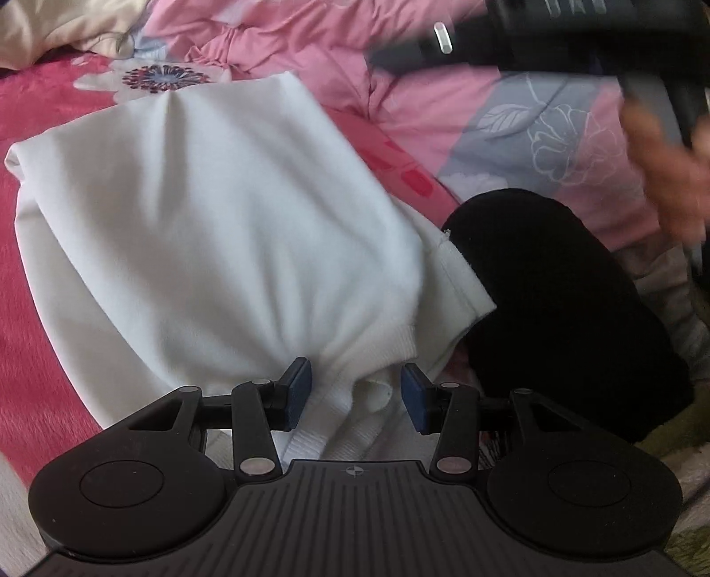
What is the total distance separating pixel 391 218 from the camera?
0.624 feet

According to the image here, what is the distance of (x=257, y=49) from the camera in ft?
1.136

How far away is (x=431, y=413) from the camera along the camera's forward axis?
0.100 metres

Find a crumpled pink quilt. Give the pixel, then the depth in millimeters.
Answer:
[443,88], 352 millimeters

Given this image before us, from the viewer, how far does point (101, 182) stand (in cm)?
13.2

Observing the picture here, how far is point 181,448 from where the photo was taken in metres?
0.062

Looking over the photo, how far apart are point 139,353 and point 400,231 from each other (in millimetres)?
149

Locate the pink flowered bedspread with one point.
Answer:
[39,355]

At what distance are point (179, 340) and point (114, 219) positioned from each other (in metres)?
0.073

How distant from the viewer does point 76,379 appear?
10.0cm

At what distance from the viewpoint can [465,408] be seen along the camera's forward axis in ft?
0.282

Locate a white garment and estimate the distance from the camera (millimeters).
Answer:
[212,212], 160 millimeters

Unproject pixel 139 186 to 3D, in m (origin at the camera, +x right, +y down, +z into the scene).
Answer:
(-0.117, -0.060, 0.145)

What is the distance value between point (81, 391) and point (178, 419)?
0.241ft

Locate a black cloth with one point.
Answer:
(554, 311)

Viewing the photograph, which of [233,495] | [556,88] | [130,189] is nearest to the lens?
[233,495]

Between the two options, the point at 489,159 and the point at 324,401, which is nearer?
the point at 324,401

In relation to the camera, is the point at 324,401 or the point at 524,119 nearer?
the point at 324,401

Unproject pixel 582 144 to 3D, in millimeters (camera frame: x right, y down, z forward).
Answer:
(252, -171, 280)

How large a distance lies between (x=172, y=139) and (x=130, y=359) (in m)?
0.135

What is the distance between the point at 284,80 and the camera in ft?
0.864
